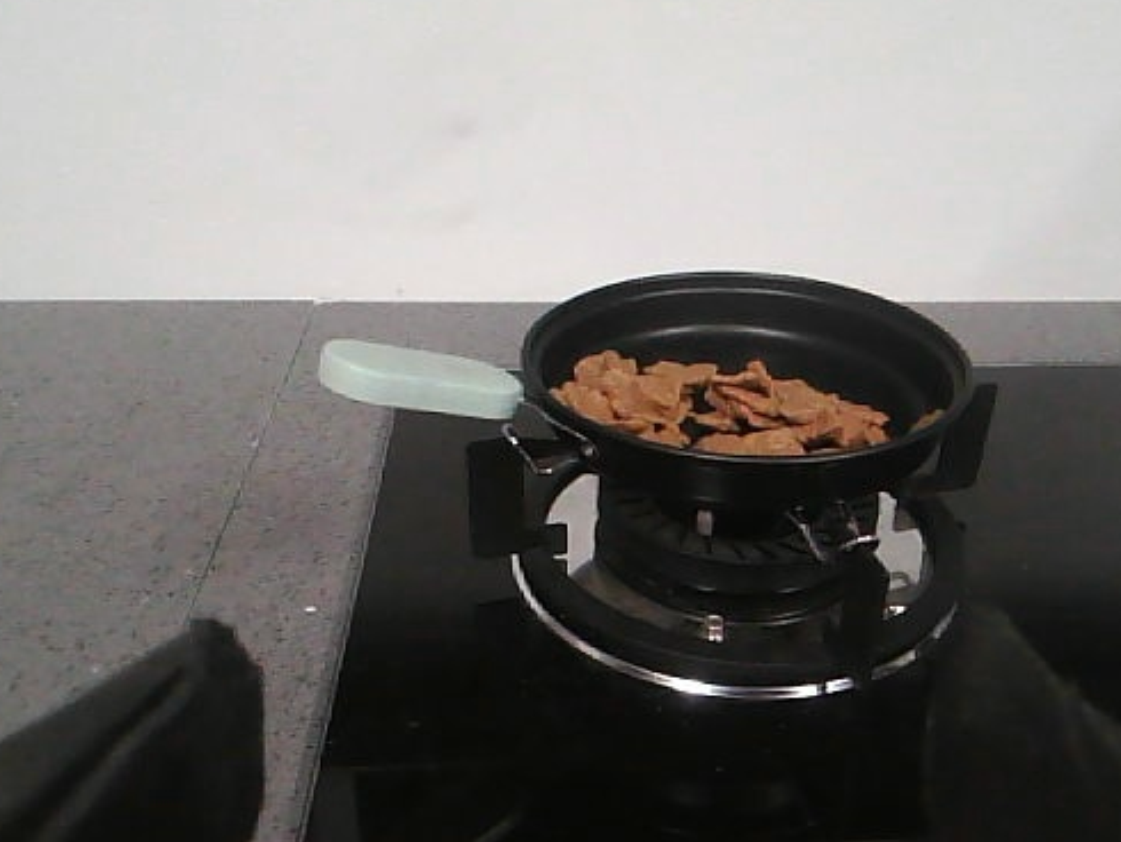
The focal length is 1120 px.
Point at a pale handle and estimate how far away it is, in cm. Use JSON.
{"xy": [387, 376], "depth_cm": 32.9}
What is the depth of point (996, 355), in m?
0.64
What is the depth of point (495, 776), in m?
0.35
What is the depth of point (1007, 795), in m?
0.09
